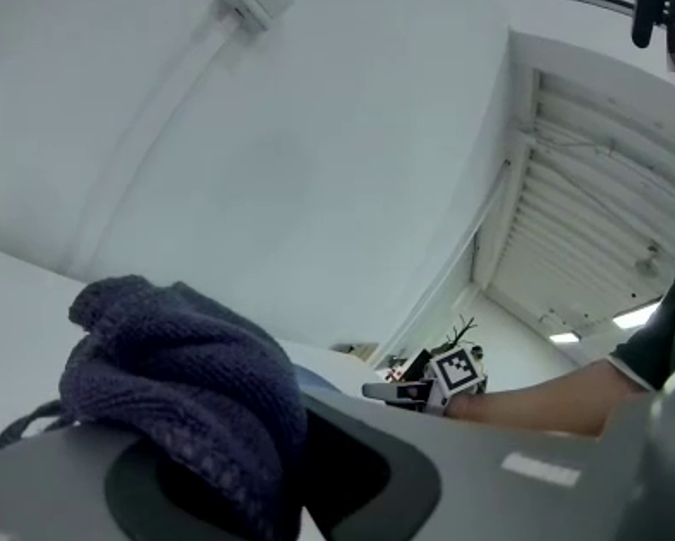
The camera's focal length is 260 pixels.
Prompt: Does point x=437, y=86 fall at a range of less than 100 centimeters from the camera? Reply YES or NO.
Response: YES

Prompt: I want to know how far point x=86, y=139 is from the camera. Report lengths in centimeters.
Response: 21.0 centimeters

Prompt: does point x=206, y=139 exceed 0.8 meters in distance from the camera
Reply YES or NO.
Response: NO

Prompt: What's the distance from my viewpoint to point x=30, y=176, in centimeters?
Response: 16.8 centimeters

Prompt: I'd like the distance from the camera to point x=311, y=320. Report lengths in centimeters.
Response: 88.7 centimeters

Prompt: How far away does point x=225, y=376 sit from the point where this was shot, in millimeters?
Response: 66 millimeters

